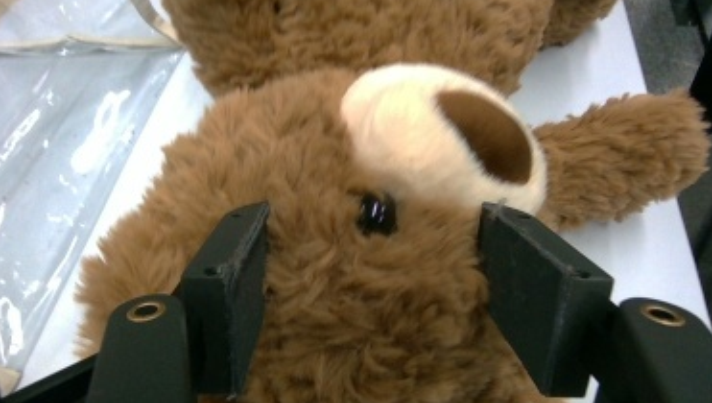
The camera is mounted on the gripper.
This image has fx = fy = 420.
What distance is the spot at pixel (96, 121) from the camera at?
Approximately 28 centimetres.

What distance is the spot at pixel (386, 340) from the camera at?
Approximately 9 centimetres.

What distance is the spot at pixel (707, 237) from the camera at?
Approximately 31 centimetres.

